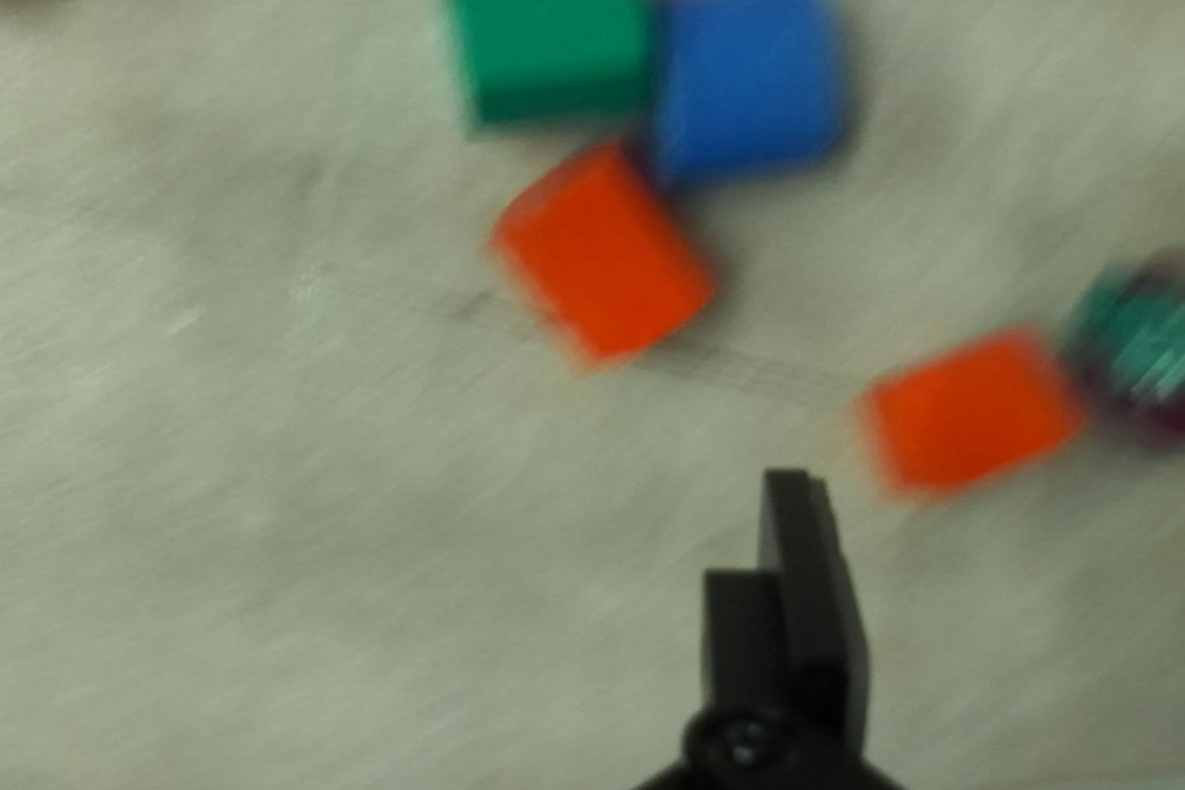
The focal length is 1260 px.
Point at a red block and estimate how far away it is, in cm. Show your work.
Location: (973, 413)
Opposite edges: (944, 354), (993, 474)
Apparent span = √((993 - 944)² + (474 - 354)²) = 130 px
Actual span ≈ 3.2 cm
Depth = focal length · actual span / apparent span = 1260 · 3.2 / 130 = 31.0 cm
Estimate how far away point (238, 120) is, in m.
0.288
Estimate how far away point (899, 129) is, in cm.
32.0
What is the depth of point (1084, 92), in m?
0.326
